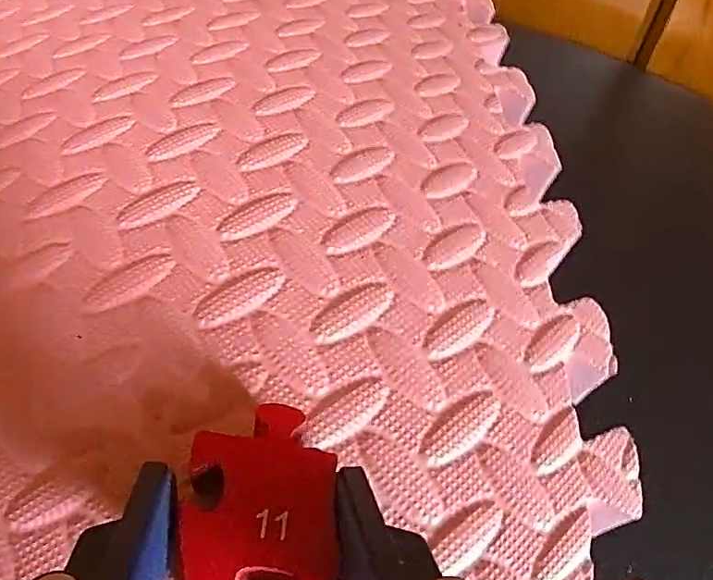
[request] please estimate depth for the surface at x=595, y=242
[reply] 224 mm.
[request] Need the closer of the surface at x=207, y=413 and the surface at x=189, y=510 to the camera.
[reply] The surface at x=189, y=510.
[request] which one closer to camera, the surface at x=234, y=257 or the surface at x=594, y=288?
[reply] The surface at x=234, y=257.
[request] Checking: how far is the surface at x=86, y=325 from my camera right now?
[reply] 139 mm.
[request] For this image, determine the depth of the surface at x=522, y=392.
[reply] 155 mm.
